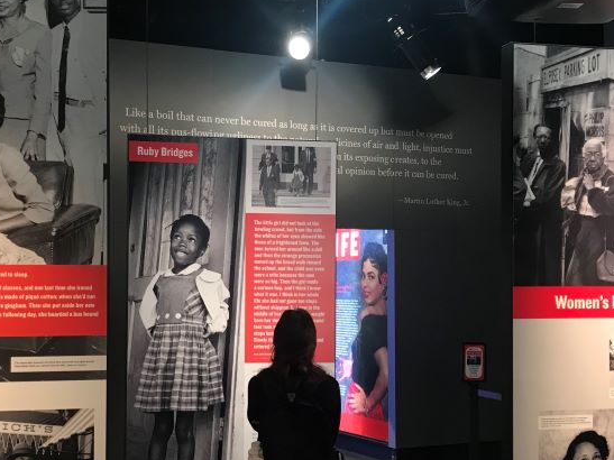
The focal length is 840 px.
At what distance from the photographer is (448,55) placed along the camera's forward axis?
301 inches

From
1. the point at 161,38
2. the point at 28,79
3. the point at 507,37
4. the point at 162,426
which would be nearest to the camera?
the point at 28,79

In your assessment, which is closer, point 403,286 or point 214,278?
point 214,278

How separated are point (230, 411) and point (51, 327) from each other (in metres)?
2.07

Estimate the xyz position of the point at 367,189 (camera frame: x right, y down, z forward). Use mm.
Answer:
(502, -340, 7169)

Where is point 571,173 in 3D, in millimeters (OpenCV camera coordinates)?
(923, -195, 3058)

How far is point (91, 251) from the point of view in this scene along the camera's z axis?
236 centimetres

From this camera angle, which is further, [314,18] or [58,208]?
[314,18]

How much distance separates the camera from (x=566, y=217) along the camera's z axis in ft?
10.00

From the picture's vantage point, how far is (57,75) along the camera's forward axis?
2352 millimetres

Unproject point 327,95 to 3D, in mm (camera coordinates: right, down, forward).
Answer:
(156, -1089, 6962)

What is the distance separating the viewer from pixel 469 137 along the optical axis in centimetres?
764

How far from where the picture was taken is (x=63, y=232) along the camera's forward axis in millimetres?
2328

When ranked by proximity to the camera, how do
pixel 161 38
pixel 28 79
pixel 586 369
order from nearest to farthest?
pixel 28 79, pixel 586 369, pixel 161 38

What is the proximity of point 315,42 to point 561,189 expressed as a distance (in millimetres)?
4055

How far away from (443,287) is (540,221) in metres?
4.77

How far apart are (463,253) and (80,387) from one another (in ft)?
19.1

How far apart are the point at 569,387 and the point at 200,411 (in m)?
1.94

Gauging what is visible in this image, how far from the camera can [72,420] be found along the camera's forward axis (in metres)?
2.31

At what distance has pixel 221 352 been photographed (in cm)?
427

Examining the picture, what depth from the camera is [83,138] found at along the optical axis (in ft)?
7.74

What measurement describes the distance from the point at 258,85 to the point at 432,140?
5.58 feet
